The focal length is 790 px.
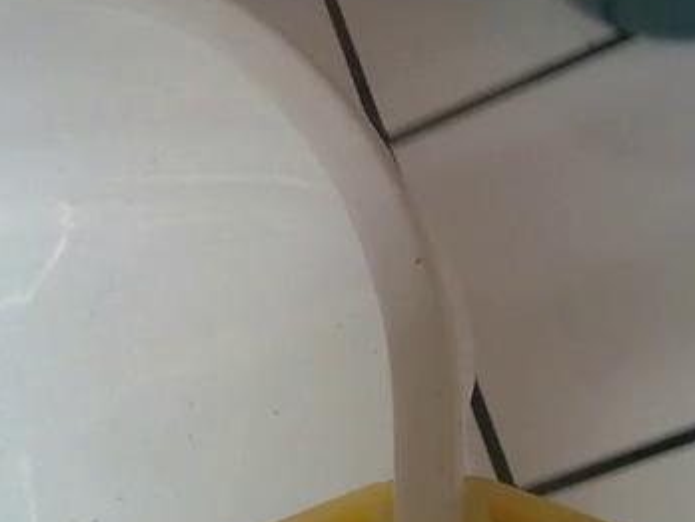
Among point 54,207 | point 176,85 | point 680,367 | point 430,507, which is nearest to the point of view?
point 430,507

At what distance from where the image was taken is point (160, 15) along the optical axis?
10.3 centimetres

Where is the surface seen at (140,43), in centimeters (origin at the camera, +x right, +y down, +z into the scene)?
(-2.9, -3.1, 11.3)

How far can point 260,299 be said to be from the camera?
0.487ft

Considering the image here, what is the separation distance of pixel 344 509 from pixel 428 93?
6.14 inches

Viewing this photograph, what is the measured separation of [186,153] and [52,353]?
54 millimetres

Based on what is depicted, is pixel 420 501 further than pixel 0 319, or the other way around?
pixel 0 319

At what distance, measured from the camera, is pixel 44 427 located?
0.165 metres

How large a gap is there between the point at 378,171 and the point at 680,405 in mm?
129

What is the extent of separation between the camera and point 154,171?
0.481ft

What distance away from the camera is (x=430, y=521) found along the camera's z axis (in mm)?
73

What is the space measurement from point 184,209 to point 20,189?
3.3cm

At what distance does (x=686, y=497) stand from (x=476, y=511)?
123 millimetres

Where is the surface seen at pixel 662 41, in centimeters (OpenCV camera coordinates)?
(8.2, -5.7, 19.7)

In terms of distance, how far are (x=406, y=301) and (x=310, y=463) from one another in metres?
0.071

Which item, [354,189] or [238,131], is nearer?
[354,189]

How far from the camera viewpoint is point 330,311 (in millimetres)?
143

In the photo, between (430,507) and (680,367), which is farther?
(680,367)

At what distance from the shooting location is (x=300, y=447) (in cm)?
14.5

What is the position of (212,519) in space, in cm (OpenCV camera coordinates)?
(-2.5, 4.9, 15.4)

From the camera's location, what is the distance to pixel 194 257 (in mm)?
152

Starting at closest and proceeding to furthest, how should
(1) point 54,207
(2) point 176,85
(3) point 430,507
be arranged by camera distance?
(3) point 430,507
(2) point 176,85
(1) point 54,207

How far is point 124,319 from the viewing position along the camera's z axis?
158 millimetres
